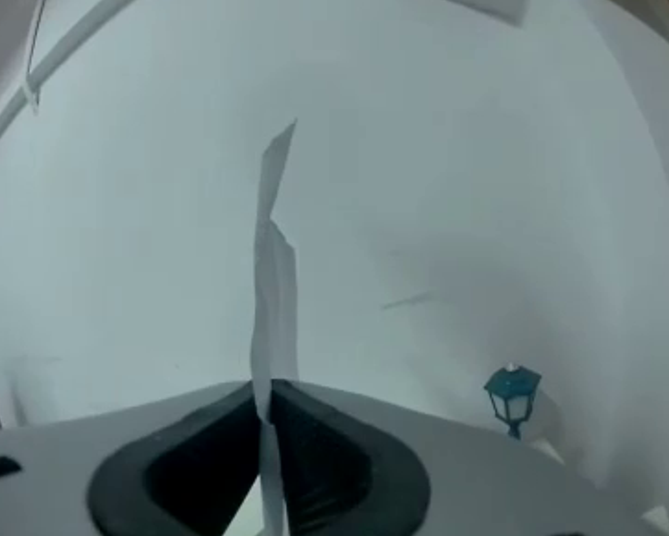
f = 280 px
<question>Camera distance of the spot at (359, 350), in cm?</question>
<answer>Approximately 46.9 cm.</answer>
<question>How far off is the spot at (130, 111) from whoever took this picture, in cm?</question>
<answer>Roughly 52.2 cm.</answer>
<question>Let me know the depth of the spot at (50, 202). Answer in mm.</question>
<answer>Roughly 583 mm.</answer>
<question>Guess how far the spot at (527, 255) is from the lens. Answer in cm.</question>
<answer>42.3 cm from the camera.</answer>
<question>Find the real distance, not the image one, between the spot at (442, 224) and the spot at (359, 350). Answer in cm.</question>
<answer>24.3 cm or so.</answer>
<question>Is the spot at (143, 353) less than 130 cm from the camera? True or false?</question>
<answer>True.</answer>
